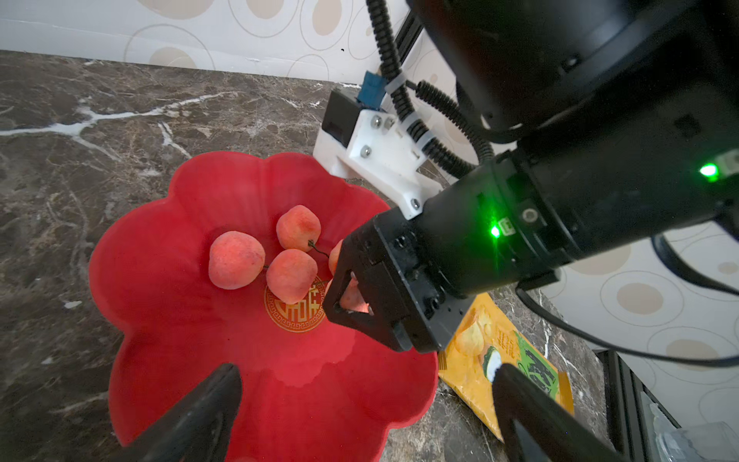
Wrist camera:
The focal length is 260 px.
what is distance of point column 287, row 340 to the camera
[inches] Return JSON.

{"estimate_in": 8.5}

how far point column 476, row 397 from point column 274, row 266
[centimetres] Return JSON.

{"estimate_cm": 23.4}

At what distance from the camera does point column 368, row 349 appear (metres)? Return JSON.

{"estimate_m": 0.237}

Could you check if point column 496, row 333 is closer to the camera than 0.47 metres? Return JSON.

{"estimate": true}

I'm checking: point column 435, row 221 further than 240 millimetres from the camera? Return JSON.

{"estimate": false}

